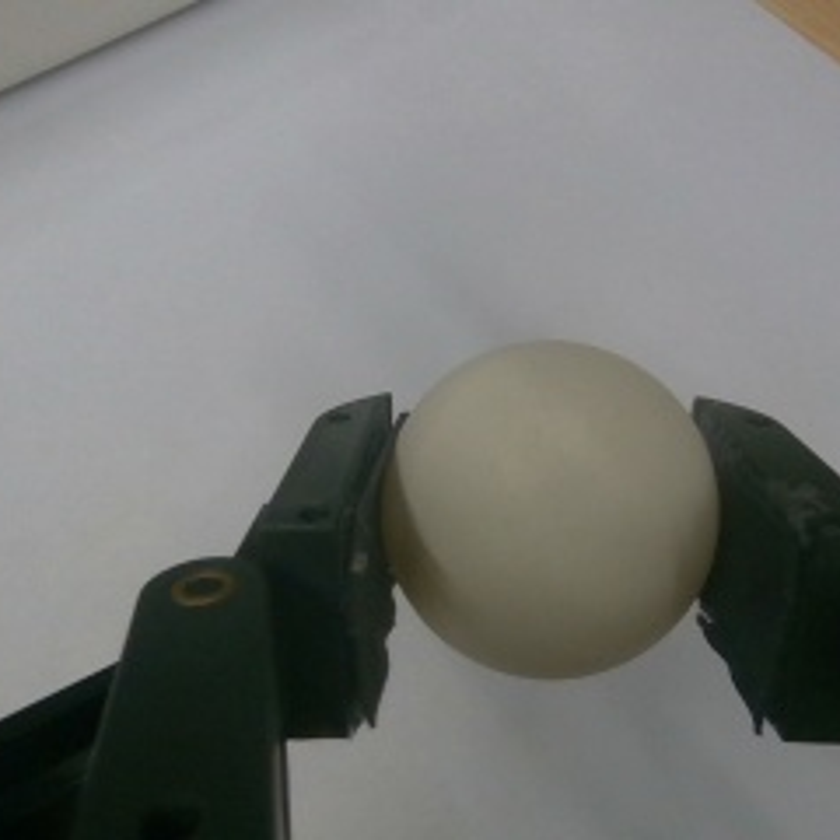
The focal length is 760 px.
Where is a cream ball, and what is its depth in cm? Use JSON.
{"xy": [551, 509], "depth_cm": 7.5}
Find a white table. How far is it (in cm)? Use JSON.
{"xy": [75, 351], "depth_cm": 24.9}
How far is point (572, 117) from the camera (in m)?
0.305
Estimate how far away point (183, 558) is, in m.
0.225
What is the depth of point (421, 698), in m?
0.215
